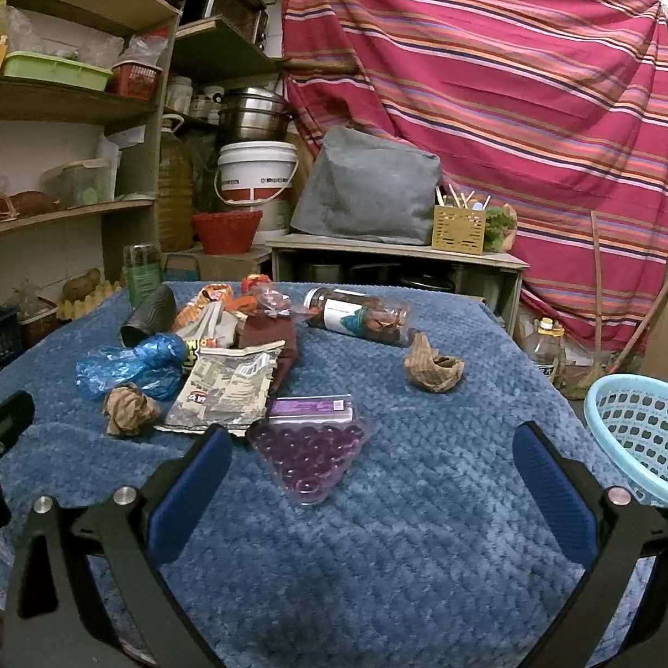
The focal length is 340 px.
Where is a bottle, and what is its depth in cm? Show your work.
Position in the image: (343, 312)
Edges: (355, 336), (363, 294)
Size in pixels = √((363 - 355)² + (336 - 294)²) = 43 px
Physical size ≈ 5.6 cm
Distance from the camera = focal length × physical size / size in pixels = 340 × 5.6 / 43 = 44.3 cm
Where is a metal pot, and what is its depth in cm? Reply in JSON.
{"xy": [254, 112], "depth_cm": 98.6}
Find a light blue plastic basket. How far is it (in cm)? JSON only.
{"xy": [628, 416], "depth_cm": 36.0}
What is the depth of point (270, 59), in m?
1.02
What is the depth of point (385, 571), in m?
0.15
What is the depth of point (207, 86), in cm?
108.6
